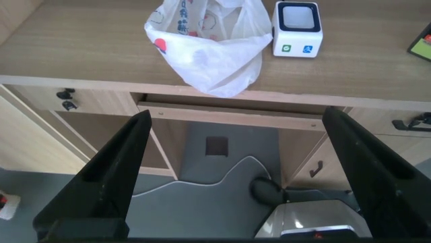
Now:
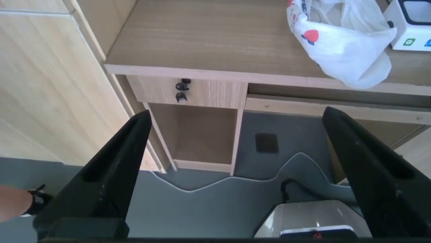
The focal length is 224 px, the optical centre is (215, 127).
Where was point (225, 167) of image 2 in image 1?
[164, 171]
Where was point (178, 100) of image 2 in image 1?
[68, 108]
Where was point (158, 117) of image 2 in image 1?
[76, 124]
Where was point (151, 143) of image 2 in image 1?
[78, 149]
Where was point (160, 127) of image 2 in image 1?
[83, 133]
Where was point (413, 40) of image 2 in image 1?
[289, 46]
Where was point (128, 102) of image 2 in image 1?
[32, 110]
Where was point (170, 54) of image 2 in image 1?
[48, 63]
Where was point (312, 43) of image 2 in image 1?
[164, 52]
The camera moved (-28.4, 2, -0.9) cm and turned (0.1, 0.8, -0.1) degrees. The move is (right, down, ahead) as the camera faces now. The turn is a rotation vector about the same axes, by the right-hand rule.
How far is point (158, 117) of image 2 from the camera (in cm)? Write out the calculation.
In image 1: (76, 124)
Lens distortion: small
Without the rotation = (76, 124) rotated by (-0.1, -0.8, 0.1) degrees = (72, 124)
Disparity in x = 72 - 158 = -86 px
Pixels from centre = 72 - 215 = -143 px
Depth = (focal length · move right - pixels from centre · move ahead) / disparity = (224 · (-28.4) - (-143) · (-0.9)) / (-86) = (-6361.6 - 128.7) / (-86) = -6490.3 / (-86) = 75.5 cm
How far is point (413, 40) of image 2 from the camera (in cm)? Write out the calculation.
In image 1: (289, 46)
Lens distortion: small
Without the rotation = (289, 46) rotated by (-0.1, -0.8, 0.1) degrees = (286, 47)
Disparity in x = 286 - 413 = -127 px
Pixels from centre = 286 - 215 = 71 px
Depth = (focal length · move right - pixels from centre · move ahead) / disparity = (224 · (-28.4) - 71 · (-0.9)) / (-127) = (-6361.6 - (-63.9)) / (-127) = -6297.7 / (-127) = 49.6 cm
